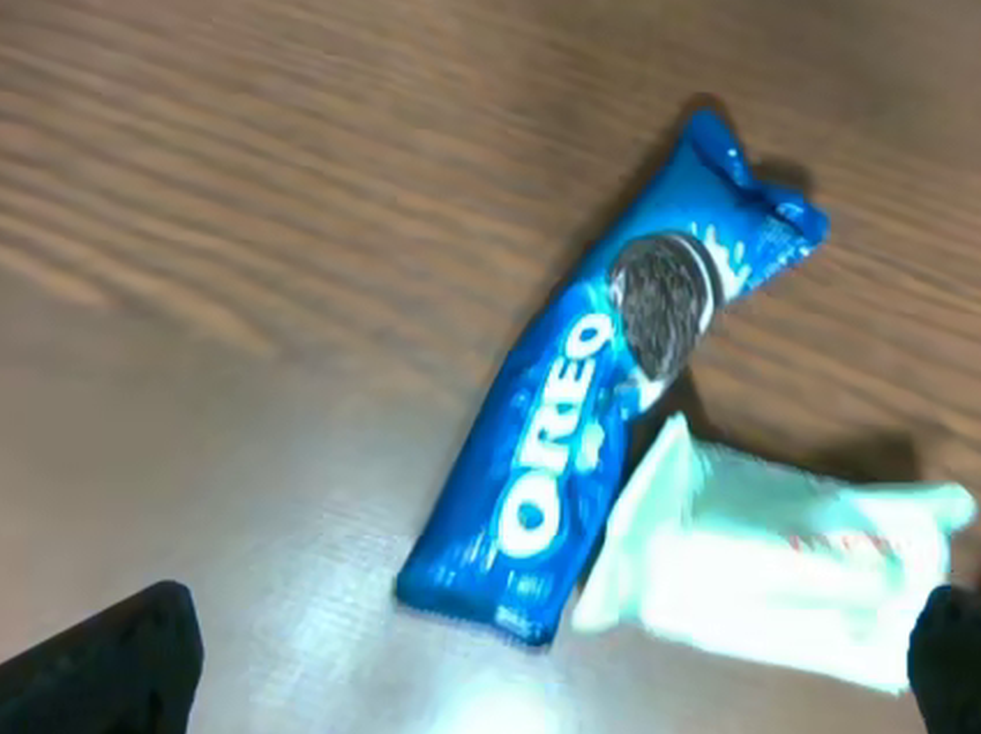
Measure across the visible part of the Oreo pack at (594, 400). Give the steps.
Physical size ≈ 18.7 cm
Opposite edges: (449, 617), (750, 171)
Size in pixels = √((750 − 449)² + (617 − 171)²) = 538 px
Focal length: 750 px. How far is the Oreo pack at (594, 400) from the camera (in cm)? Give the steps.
Distance from the camera = focal length × physical size ÷ size in pixels = 750 × 18.7 ÷ 538 = 26.1 cm
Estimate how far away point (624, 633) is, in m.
0.28
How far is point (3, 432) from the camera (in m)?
0.27
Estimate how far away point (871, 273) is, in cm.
27.5
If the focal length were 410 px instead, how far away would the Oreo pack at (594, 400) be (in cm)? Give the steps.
Distance from the camera = focal length × physical size ÷ size in pixels = 410 × 18.7 ÷ 538 = 14.3 cm
